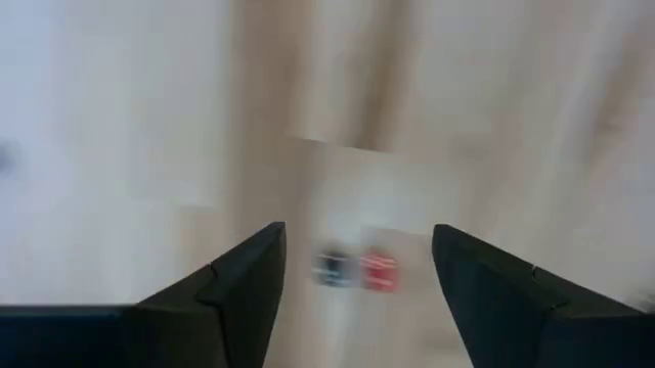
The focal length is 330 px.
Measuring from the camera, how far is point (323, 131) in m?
0.17

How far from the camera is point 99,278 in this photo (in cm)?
19.9

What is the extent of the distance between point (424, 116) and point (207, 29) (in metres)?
0.11

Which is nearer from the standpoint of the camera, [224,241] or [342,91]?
[342,91]

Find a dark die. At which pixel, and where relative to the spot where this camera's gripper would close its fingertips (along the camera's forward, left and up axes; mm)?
[333, 268], offset (76, 8, -26)

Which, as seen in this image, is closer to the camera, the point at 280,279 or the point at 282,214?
the point at 280,279

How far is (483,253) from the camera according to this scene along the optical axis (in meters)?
0.08

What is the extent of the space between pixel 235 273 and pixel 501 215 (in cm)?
14.7

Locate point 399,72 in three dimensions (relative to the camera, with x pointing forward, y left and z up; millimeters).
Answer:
(156, -33, 54)

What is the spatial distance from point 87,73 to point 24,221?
99mm

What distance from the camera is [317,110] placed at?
0.536 ft

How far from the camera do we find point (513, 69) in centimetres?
15.2

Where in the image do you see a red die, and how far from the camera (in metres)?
(379, 273), 0.184 metres

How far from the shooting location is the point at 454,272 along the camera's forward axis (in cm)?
9.1

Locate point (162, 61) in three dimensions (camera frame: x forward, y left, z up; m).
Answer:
(0.162, 0.083, 0.062)

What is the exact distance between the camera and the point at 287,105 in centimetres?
16.4

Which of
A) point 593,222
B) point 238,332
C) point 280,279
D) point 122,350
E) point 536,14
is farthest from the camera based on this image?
point 593,222

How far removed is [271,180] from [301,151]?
2.2 centimetres

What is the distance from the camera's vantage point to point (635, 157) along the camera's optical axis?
15.8cm
